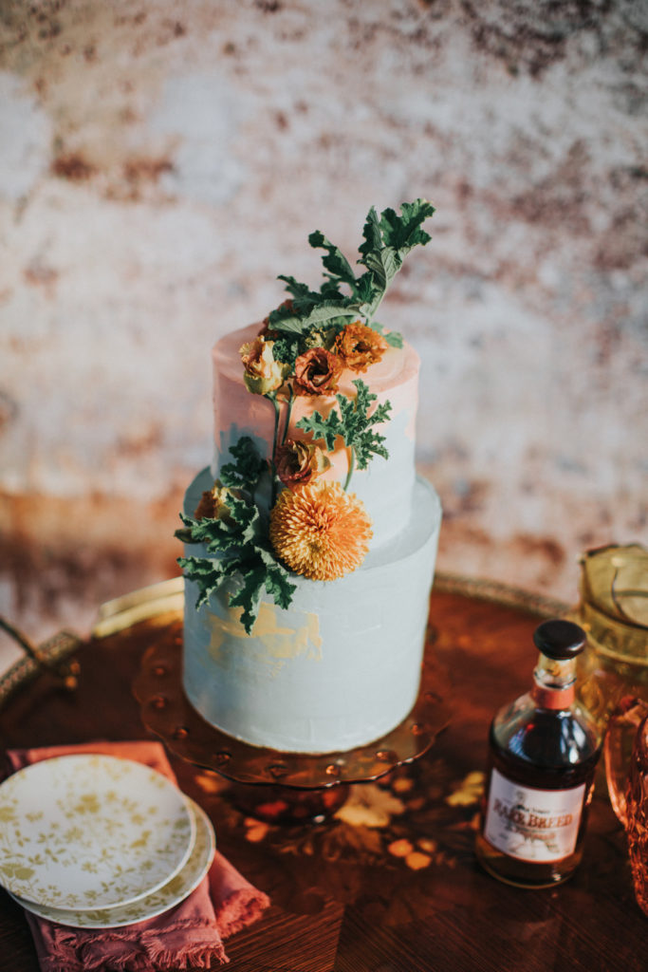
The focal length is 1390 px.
Estimate how far from the lens the whiskey bottle is.
=> 1.08 meters.
How much farther from the camera is point column 5, row 694 than the white plate with gold floral pattern seen at column 148, row 900?
=> 0.24 meters.
Say which is nearer to the lens: the amber glass cake stand or point column 98, row 707.
=> The amber glass cake stand.
what depth is point column 103, row 768 at
=> 1.20 meters.
How far from the camera would you say point column 333, row 688 is?
=> 1.13 meters.
For this image, determine the depth of the two-tier cake.
=> 1.05 meters.
